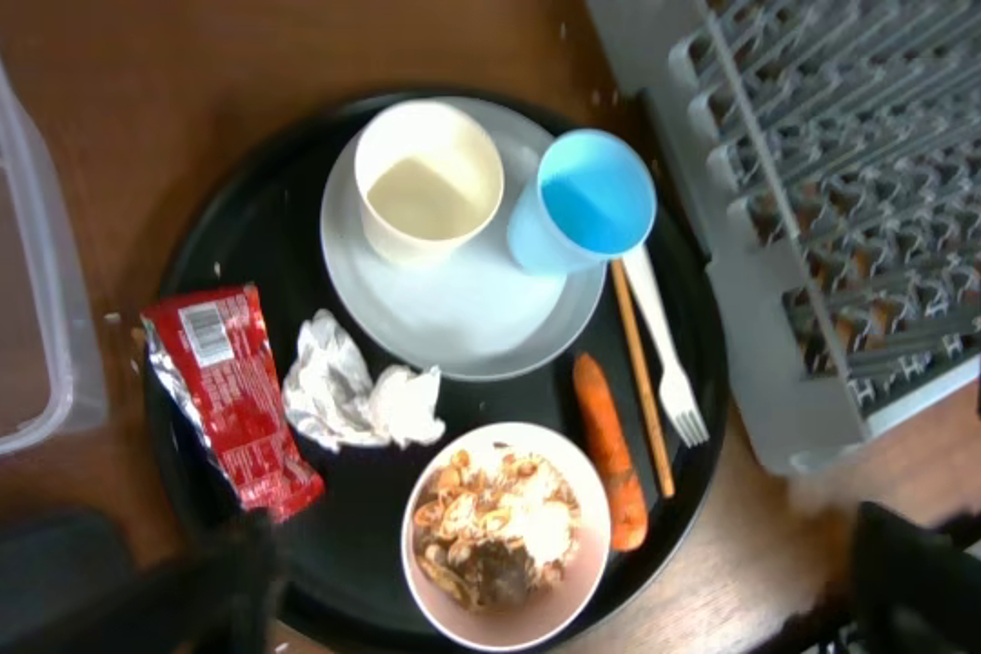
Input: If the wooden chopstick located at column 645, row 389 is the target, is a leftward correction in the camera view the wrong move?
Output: yes
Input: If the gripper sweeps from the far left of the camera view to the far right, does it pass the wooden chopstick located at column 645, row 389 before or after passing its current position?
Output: after
